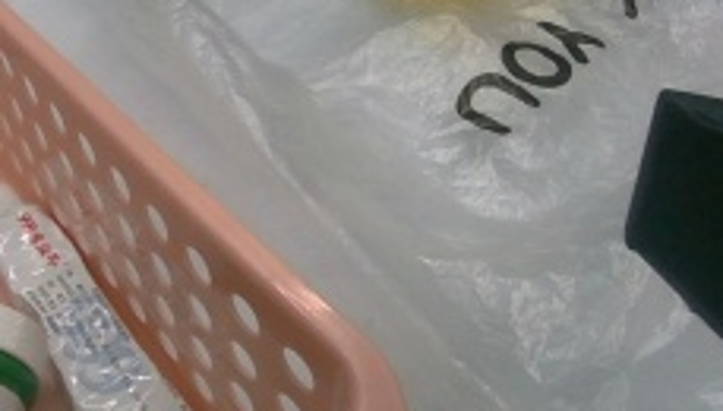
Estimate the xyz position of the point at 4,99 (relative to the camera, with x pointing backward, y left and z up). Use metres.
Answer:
(-0.191, 0.107, 0.032)

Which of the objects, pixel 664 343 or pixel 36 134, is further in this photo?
pixel 664 343

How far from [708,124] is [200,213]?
0.085 metres

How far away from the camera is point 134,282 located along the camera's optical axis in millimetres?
174

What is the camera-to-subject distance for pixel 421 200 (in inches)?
9.72

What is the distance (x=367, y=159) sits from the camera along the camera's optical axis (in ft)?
0.846

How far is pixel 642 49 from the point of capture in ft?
1.042

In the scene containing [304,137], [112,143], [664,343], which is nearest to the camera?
[112,143]

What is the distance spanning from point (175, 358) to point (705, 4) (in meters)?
0.308

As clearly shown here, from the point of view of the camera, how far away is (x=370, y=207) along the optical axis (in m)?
0.242

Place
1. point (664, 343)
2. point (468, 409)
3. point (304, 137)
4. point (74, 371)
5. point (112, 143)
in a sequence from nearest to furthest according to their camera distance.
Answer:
point (112, 143) → point (74, 371) → point (468, 409) → point (664, 343) → point (304, 137)

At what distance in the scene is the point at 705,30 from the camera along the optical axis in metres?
0.336

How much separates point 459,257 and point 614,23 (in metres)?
0.159

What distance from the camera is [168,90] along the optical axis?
0.275 metres

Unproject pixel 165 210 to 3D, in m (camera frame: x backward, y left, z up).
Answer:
(-0.138, 0.041, -0.001)

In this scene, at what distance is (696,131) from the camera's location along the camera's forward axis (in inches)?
3.14

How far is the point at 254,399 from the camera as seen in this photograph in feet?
0.484

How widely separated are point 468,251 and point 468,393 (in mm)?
51

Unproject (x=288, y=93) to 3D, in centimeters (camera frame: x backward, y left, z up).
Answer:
(-27.6, 3.0, 4.6)

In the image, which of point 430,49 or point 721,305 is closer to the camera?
point 721,305

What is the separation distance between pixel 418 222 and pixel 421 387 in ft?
0.198

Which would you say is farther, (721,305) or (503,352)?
(503,352)

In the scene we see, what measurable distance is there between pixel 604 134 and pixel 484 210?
67 mm
